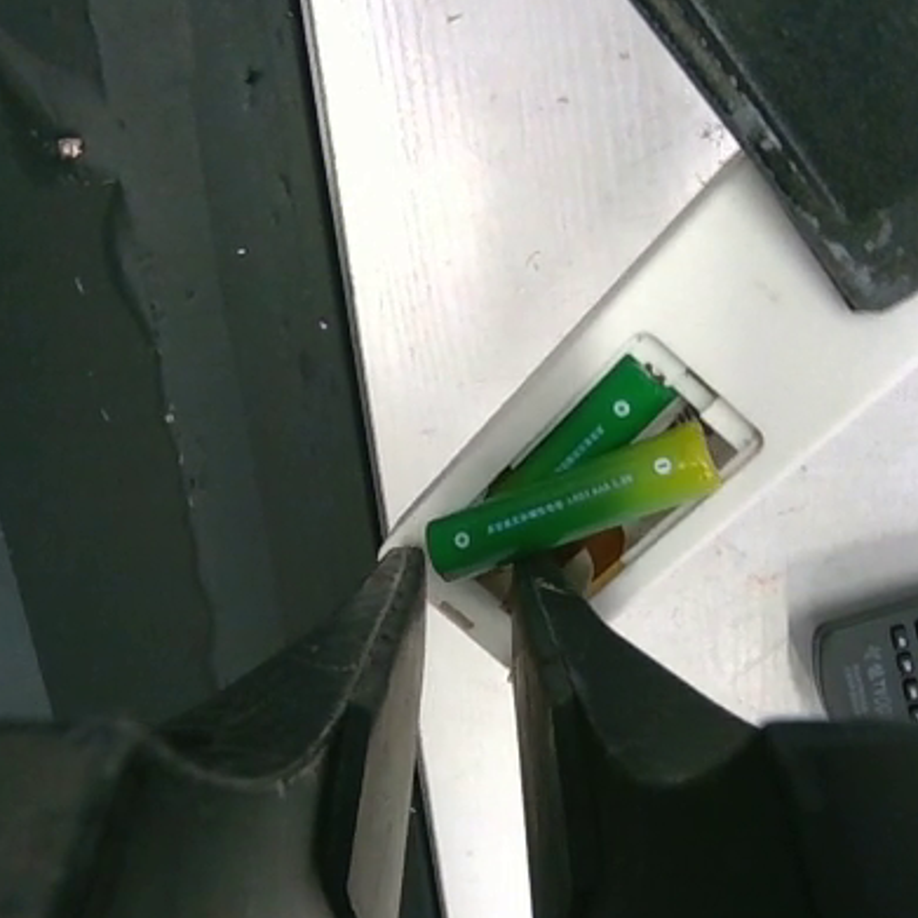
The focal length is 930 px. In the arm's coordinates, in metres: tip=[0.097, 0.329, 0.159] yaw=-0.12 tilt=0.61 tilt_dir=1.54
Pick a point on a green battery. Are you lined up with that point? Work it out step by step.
Green battery: at (658, 473)
Where the gripper would land if it went straight down: (465, 573)
Gap right in the picture ≈ 0.028 m
Gap up in the picture ≈ 0.021 m
Picture right, in the arm's axes = (cos(yaw), sin(yaw)) = (cos(-0.12), sin(-0.12)) = (0.993, -0.120)
Picture up, in the arm's axes = (-sin(yaw), cos(yaw)) = (0.120, 0.993)
Move = gap right · picture right + gap up · picture up = 0.028 · (0.993, -0.120) + 0.021 · (0.120, 0.993) = (0.030, 0.017) m
Target = tip + move = (0.097, 0.329) + (0.030, 0.017) = (0.127, 0.346) m
Distance to move = √(0.030² + 0.017²) = 0.034 m
Lined up (within 0.02 m)? 0.034 ≥ 0.02, so no
